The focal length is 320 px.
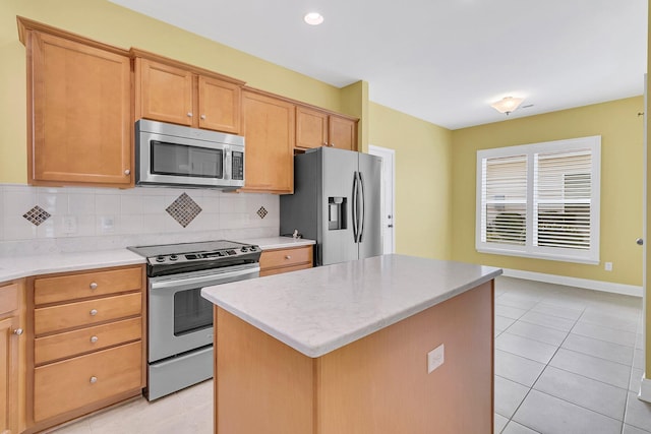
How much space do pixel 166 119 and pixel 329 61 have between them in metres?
1.85

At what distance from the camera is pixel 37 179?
1.98 metres

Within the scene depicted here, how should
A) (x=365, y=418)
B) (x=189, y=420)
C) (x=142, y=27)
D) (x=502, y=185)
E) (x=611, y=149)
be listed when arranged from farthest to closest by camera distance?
(x=502, y=185) → (x=611, y=149) → (x=142, y=27) → (x=189, y=420) → (x=365, y=418)

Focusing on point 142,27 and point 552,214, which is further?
point 552,214

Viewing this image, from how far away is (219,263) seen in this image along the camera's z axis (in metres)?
2.38

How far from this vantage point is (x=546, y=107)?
4902 mm

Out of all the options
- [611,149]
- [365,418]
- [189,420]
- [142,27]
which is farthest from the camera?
[611,149]

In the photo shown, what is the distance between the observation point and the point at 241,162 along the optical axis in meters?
2.82

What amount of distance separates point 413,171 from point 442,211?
4.19 ft

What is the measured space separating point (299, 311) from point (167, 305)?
5.03 feet

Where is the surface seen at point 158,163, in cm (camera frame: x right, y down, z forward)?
(-124, -40, 236)

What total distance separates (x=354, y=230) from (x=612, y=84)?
3.82m

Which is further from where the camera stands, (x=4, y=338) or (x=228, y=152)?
(x=228, y=152)

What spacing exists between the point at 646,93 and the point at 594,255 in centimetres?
346

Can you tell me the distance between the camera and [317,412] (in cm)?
84

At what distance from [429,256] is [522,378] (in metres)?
3.38

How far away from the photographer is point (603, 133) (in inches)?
183

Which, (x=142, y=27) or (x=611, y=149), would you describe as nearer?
(x=142, y=27)

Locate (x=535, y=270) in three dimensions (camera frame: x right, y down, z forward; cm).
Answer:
(354, 91, 536)

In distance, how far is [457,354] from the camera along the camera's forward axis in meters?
1.39

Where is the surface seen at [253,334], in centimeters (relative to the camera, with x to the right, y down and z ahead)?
(-24, 40, 108)

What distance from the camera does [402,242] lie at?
5242 millimetres

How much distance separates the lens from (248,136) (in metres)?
3.03
